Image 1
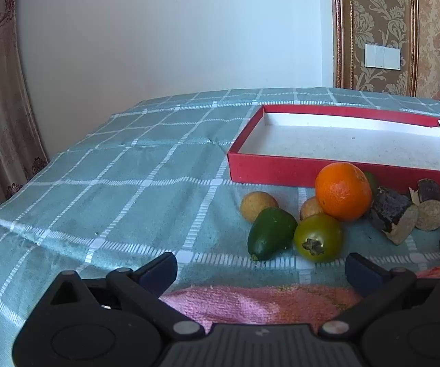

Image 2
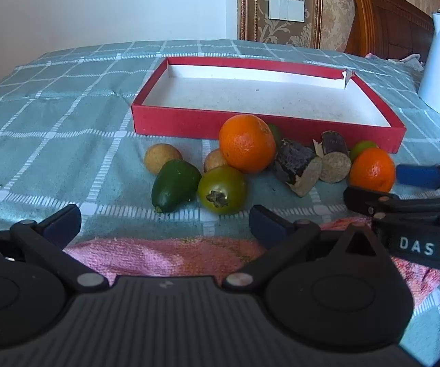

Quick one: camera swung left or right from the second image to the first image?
left

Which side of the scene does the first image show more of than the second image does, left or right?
left

